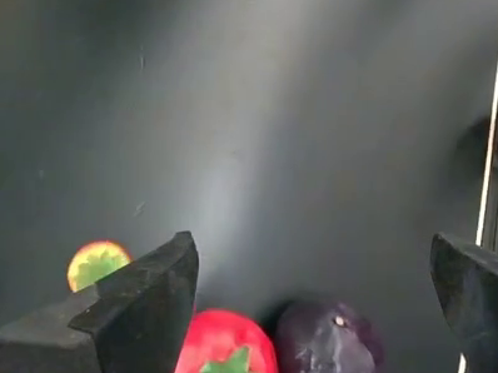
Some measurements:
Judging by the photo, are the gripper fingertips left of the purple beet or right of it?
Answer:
left
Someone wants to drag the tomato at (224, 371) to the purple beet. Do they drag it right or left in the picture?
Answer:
right
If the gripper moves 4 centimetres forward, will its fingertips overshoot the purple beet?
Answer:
no
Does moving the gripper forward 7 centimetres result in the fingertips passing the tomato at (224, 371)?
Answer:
yes
